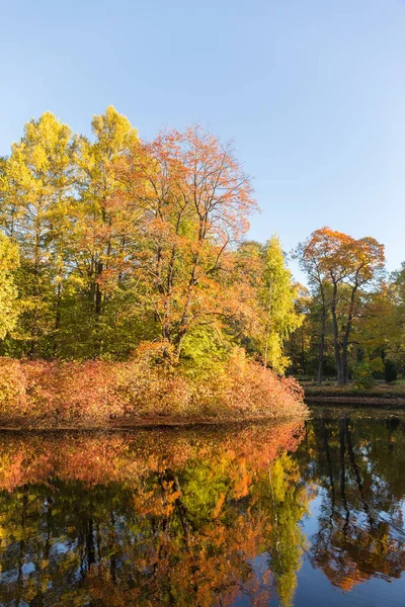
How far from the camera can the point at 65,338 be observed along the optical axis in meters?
21.6

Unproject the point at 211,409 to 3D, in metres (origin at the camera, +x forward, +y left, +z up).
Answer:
(19.75, -0.40, -4.94)

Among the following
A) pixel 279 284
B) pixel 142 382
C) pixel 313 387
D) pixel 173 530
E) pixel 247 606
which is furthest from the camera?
pixel 313 387

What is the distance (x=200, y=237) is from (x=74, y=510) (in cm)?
1529

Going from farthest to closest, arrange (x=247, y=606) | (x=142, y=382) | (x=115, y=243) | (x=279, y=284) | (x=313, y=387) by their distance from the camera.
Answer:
(x=313, y=387) > (x=279, y=284) > (x=115, y=243) > (x=142, y=382) > (x=247, y=606)

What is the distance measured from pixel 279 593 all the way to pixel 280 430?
12925 mm

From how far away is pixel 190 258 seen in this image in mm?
20734

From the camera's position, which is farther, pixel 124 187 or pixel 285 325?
pixel 285 325

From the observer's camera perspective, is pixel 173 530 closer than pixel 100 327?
Yes

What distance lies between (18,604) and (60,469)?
229 inches

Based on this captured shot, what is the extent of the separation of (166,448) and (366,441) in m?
7.15

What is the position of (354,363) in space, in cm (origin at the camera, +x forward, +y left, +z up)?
(4528, -1633, -645)

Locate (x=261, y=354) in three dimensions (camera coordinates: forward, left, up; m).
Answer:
(29.53, -4.14, -3.57)

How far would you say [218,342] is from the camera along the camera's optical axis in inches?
873

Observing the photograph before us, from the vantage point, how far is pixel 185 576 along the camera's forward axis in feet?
16.4

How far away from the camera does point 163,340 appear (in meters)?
19.4

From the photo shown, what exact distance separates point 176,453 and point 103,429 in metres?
5.79

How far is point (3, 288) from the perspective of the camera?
18.9 meters

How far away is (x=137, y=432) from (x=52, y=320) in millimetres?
9967

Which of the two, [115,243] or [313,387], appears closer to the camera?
[115,243]

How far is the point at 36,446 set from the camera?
13.1 metres

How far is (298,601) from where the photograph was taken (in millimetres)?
4688

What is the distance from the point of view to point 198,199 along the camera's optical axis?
20.6 metres
